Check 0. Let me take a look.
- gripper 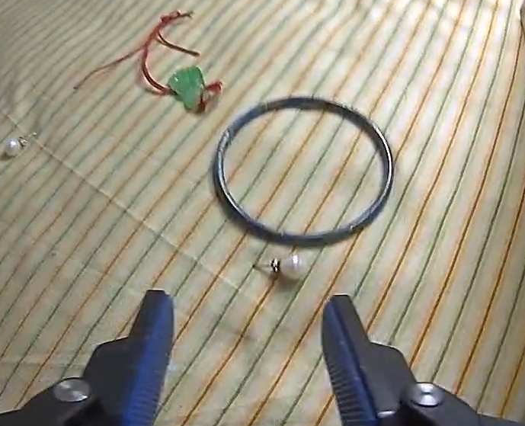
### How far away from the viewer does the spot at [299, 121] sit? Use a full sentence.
Measured from the camera, the spot at [299, 121] is 200 millimeters away.

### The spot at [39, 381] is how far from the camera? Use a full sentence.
The depth at the spot at [39, 381] is 152 millimeters.

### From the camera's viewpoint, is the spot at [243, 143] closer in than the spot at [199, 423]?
No

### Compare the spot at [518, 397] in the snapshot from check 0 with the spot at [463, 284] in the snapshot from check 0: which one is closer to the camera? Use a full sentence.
Out of the spot at [518, 397] in the snapshot from check 0 and the spot at [463, 284] in the snapshot from check 0, closest to the camera is the spot at [518, 397] in the snapshot from check 0.

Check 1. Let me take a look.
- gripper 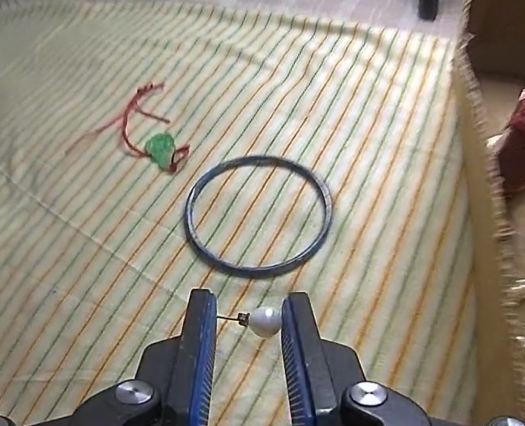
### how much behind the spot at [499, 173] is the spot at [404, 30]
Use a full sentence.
The spot at [404, 30] is farther from the camera than the spot at [499, 173] by 135 millimeters.

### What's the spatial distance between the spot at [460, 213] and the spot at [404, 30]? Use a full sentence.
Taking depth into account, the spot at [460, 213] and the spot at [404, 30] are 169 millimeters apart.

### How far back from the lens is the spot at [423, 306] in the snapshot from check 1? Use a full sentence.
The spot at [423, 306] in the snapshot from check 1 is at a depth of 195 millimeters.

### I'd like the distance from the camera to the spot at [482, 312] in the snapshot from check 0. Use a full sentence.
By my estimate, the spot at [482, 312] in the snapshot from check 0 is 151 millimeters from the camera.

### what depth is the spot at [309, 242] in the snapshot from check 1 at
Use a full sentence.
The estimated depth of the spot at [309, 242] in the snapshot from check 1 from the camera is 220 millimeters.

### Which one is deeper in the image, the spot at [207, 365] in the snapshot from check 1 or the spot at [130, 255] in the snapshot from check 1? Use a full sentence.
In terms of distance to the camera, between the spot at [130, 255] in the snapshot from check 1 and the spot at [207, 365] in the snapshot from check 1 the larger belongs to the spot at [130, 255] in the snapshot from check 1.

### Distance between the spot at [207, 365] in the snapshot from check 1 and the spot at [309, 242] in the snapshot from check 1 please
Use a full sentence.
A straight line from the spot at [207, 365] in the snapshot from check 1 to the spot at [309, 242] in the snapshot from check 1 would be 131 millimeters long.

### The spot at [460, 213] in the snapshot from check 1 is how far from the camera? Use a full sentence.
The distance from the camera to the spot at [460, 213] in the snapshot from check 1 comes out to 220 millimeters.

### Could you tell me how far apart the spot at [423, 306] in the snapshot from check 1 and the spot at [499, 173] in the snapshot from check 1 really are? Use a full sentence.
A straight line from the spot at [423, 306] in the snapshot from check 1 to the spot at [499, 173] in the snapshot from check 1 would be 66 millimeters long.

